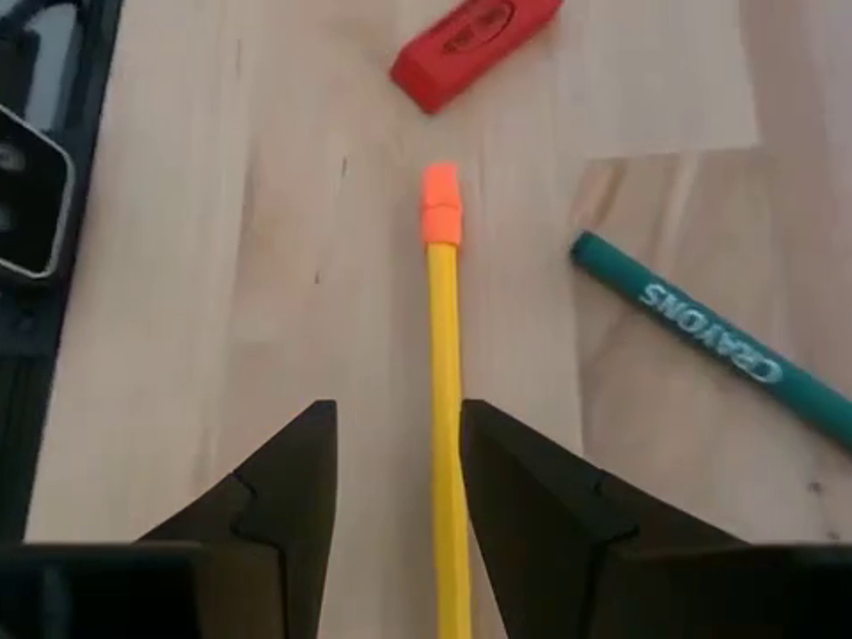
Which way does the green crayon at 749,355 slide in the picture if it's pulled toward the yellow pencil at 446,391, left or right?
left
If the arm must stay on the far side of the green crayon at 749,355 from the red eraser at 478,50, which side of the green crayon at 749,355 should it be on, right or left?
right
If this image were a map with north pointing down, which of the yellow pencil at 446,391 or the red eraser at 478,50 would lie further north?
the yellow pencil
